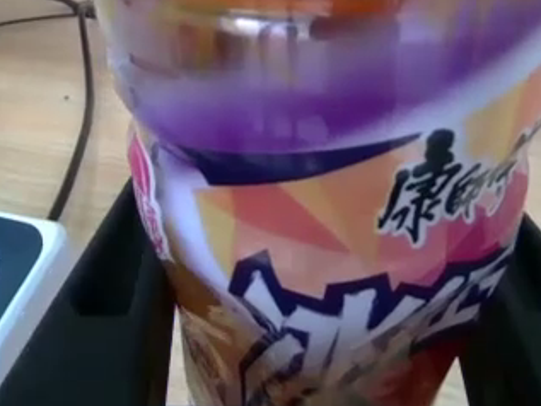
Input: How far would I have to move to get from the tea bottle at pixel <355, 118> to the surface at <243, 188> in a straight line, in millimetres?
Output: approx 17 millimetres
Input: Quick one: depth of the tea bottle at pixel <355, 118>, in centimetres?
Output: The camera is 6.2 centimetres from the tea bottle at pixel <355, 118>.
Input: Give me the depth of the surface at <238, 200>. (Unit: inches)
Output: Its depth is about 2.8 inches.
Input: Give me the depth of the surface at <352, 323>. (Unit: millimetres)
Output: 79 millimetres from the camera.
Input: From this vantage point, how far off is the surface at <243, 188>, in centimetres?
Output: Its depth is about 7.0 centimetres.
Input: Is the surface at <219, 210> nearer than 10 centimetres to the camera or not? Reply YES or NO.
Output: YES
